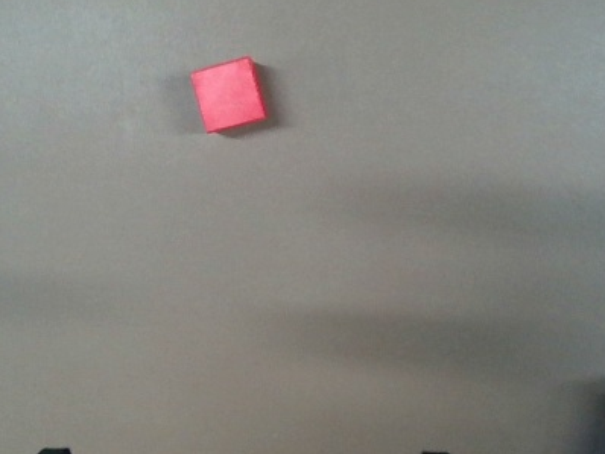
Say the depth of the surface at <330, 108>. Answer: about 0.315 m
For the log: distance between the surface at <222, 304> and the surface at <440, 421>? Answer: about 0.146 m
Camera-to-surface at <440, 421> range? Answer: about 0.345 m
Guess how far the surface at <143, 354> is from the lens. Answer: about 0.340 m
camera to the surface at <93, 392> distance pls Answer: about 0.345 m
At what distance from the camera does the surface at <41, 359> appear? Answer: about 0.342 m
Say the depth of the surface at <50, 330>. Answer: about 0.339 m
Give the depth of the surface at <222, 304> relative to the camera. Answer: about 0.334 m
